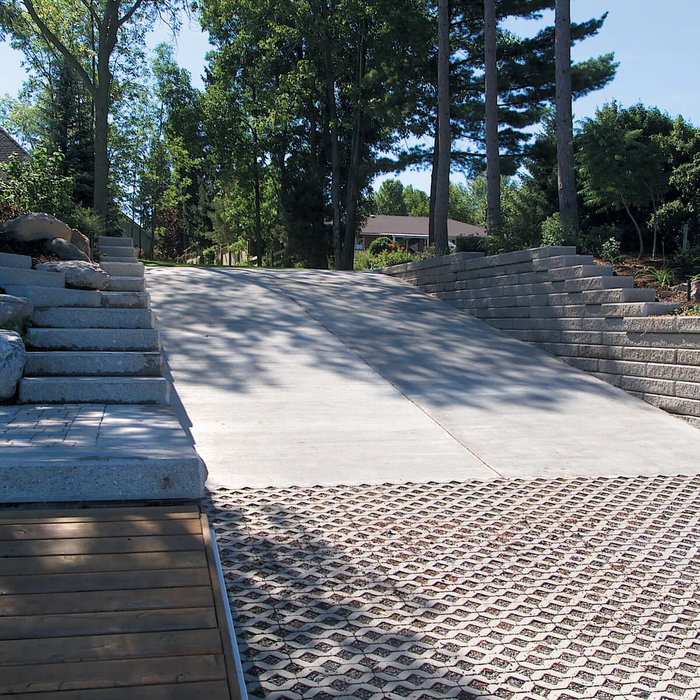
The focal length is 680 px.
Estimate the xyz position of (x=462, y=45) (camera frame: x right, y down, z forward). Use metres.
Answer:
(3.76, -10.19, 22.89)

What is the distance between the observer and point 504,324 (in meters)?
10.3

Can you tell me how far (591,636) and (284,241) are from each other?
2541cm

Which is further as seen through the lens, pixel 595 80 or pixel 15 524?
pixel 595 80

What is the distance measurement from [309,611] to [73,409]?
109 inches

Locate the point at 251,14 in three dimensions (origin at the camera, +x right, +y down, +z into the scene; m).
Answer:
(-3.82, -13.06, 26.59)

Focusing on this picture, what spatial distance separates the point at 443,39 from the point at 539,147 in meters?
6.90

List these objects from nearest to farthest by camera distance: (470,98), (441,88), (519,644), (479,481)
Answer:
(519,644) → (479,481) → (441,88) → (470,98)

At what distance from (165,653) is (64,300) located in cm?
507

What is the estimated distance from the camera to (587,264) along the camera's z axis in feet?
28.9

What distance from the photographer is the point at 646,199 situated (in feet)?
36.9

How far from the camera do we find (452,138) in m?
24.9

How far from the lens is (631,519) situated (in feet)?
13.6

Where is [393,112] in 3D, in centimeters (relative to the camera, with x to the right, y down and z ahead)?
(133, -725, 2091)

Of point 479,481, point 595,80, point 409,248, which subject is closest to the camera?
point 479,481

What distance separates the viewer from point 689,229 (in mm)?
12734

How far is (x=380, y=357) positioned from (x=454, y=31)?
19.0 meters

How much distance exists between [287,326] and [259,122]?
23508 mm

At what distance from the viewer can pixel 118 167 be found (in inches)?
1467

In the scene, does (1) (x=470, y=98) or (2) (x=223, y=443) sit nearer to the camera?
(2) (x=223, y=443)

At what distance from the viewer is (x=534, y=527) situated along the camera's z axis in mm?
3957

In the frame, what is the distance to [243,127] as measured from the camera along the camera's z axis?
103 ft

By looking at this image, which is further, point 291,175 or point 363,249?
point 363,249
